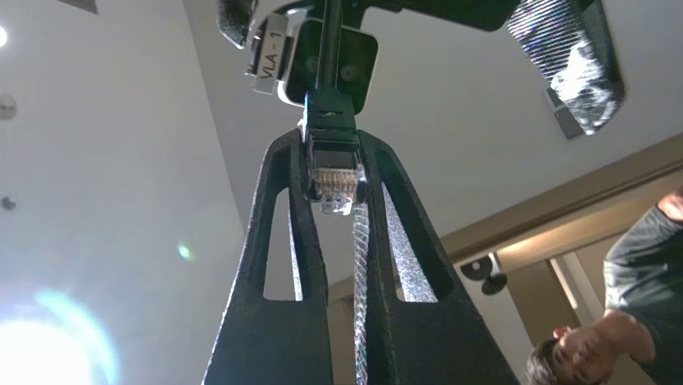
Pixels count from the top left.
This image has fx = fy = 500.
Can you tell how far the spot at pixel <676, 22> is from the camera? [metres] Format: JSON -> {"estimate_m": 1.328}
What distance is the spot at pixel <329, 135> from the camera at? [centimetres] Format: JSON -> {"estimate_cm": 12.0}
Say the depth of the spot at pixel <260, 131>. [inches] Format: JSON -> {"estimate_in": 88.4}
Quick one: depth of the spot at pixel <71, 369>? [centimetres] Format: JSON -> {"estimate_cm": 142.9}
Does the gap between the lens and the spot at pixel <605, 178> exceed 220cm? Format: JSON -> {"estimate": false}
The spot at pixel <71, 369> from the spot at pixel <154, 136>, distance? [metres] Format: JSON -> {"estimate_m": 0.986}
